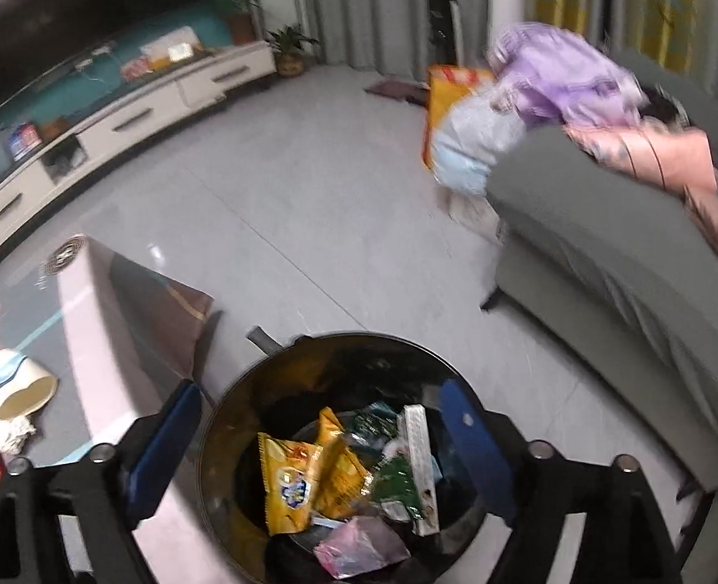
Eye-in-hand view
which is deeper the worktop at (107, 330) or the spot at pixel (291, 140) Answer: spot at pixel (291, 140)
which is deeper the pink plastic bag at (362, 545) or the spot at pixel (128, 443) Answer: pink plastic bag at (362, 545)
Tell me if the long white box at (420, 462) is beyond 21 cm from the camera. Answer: Yes.
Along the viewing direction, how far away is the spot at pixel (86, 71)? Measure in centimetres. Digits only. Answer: 109.7
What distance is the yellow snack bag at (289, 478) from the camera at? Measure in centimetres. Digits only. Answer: 30.5
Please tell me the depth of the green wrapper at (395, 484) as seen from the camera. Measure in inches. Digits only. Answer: 11.1
